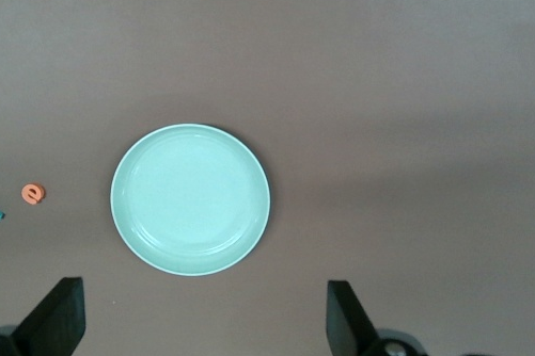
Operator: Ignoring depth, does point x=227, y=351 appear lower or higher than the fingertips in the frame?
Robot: Lower.
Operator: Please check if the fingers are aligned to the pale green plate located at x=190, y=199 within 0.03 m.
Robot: No.
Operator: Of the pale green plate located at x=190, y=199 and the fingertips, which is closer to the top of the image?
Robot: The pale green plate located at x=190, y=199.
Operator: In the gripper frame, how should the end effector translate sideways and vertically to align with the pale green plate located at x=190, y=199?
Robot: 0.045 m left, then 0.062 m down.
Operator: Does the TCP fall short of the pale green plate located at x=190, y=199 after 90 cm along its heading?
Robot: No.
